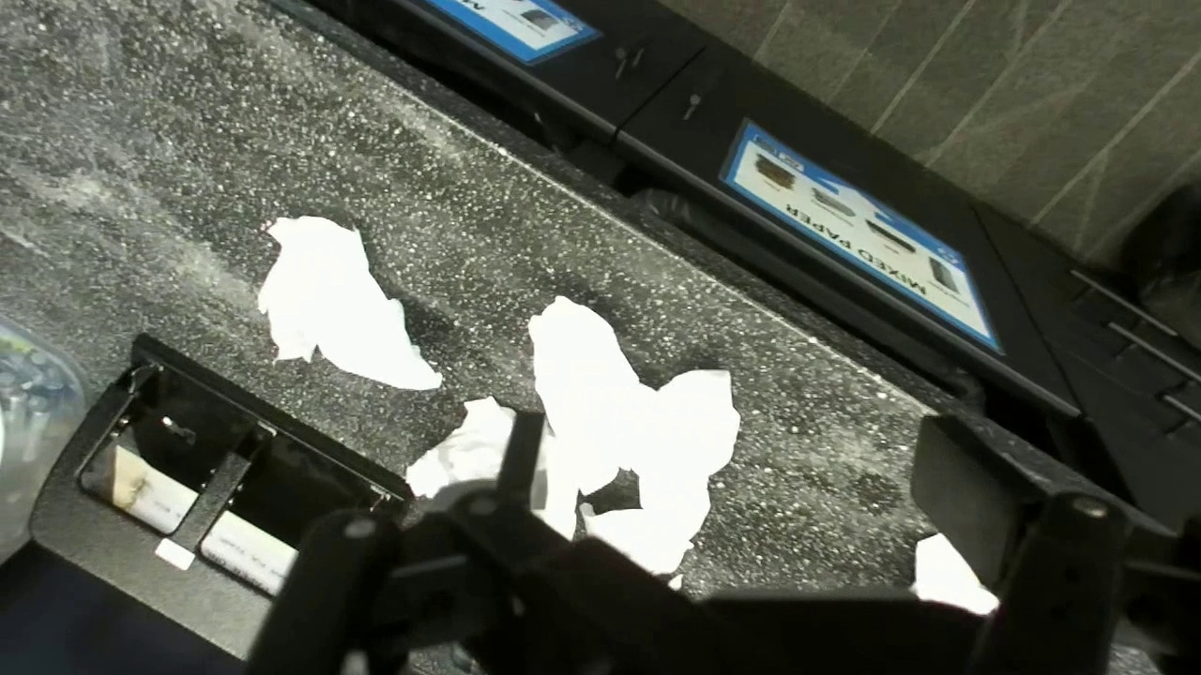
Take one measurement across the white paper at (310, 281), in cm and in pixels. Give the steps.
True span ≈ 12.7 cm
Opposite edges: (276, 220), (364, 376)
Span in the image = √((364 − 276)² + (376 − 220)²) = 179 px
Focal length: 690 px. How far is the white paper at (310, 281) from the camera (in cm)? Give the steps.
Distance from the camera = focal length × true span / span in the image = 690 × 12.7 / 179 = 49.0 cm
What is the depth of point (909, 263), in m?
0.66
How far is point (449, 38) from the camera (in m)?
0.57
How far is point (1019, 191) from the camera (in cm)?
112.9
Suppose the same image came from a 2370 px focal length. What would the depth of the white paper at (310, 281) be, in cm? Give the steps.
Distance from the camera = focal length × true span / span in the image = 2370 × 12.7 / 179 = 168.2 cm
